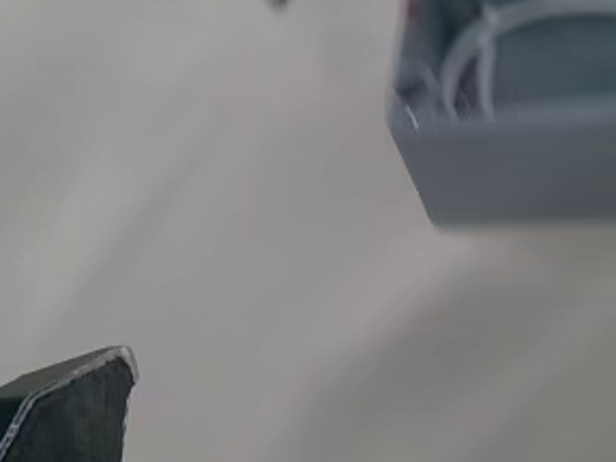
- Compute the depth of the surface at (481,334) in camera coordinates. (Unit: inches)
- 7.8 in
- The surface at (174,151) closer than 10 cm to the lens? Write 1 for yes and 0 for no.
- 0
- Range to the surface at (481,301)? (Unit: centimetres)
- 20.3 cm
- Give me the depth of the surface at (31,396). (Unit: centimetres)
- 8.1 cm
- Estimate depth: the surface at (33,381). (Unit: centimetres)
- 8.8 cm
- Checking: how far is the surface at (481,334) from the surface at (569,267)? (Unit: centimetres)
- 2.7 cm
